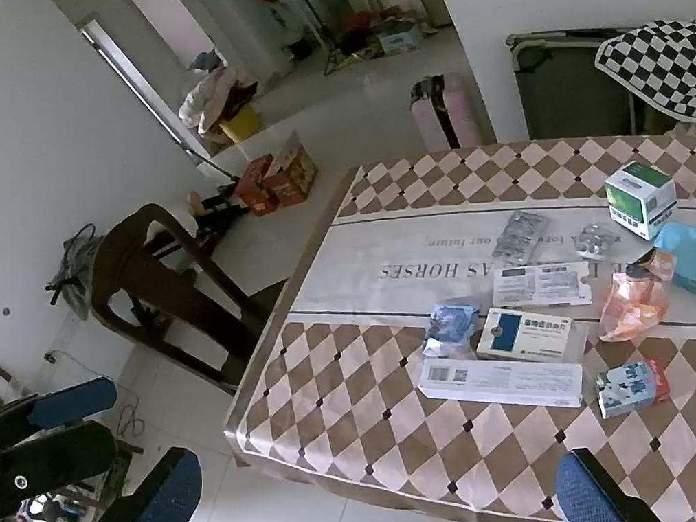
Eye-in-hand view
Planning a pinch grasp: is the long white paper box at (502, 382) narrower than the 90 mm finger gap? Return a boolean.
true
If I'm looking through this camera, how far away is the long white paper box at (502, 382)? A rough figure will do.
The depth is 534 mm.
